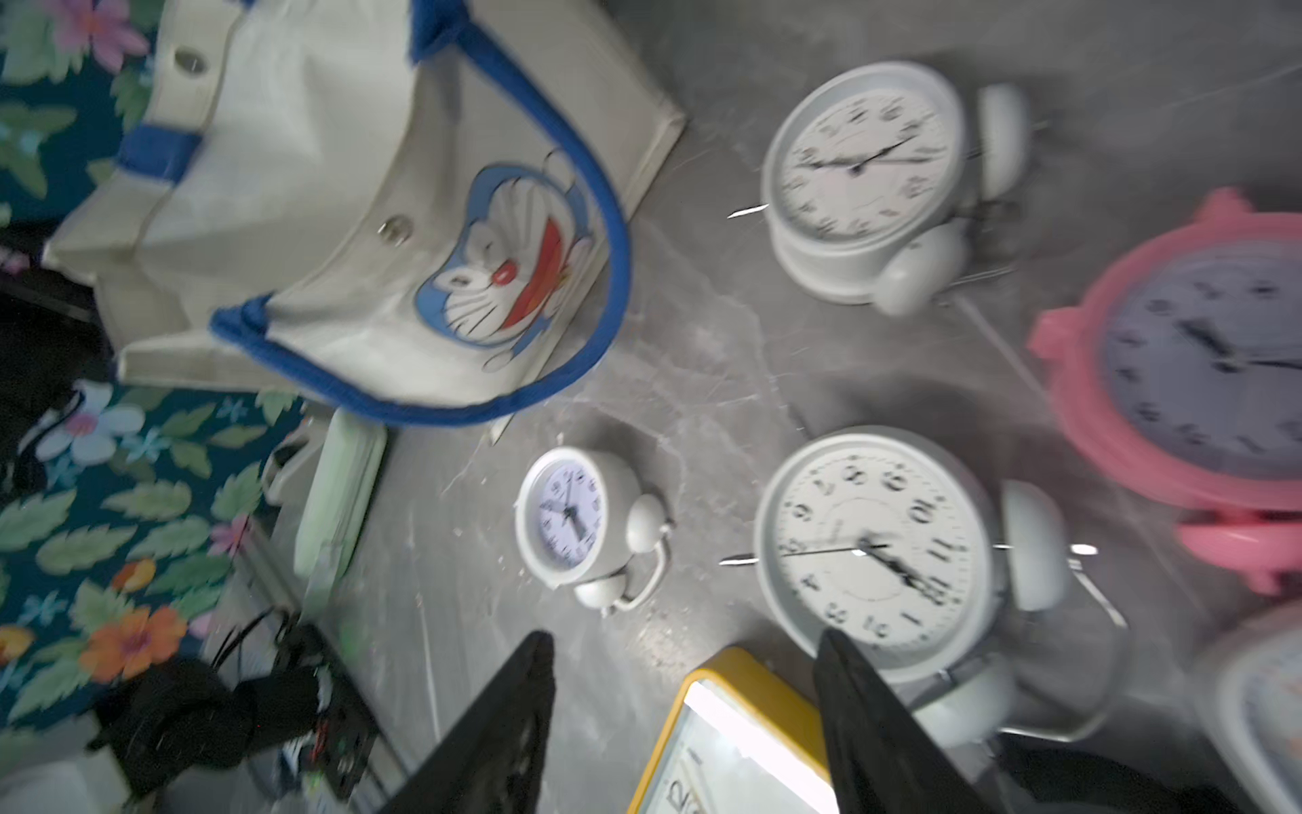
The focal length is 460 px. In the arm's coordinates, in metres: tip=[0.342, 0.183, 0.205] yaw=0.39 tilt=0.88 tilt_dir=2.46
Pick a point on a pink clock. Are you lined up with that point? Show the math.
Pink clock: pixel (1197, 367)
Spot straight below the gripper: (824, 591)
Offset right in the image ≈ 0.144 m
Offset up in the image ≈ 0.082 m
Image right, in the arm's axes = (cos(yaw), sin(yaw)) = (cos(0.39), sin(0.39)) = (0.925, 0.380)
Image up, in the arm's axes = (-sin(yaw), cos(yaw)) = (-0.380, 0.925)
Move = offset right × image right + offset up × image up = 0.144 × (0.925, 0.380) + 0.082 × (-0.380, 0.925) = (0.102, 0.131) m
Target = tip + move = (0.342, 0.183) + (0.102, 0.131) = (0.444, 0.314) m
Length of the move = √(0.102² + 0.131²) = 0.166 m
Lined up (within 0.02 m)? 0.166 ≥ 0.02, so no
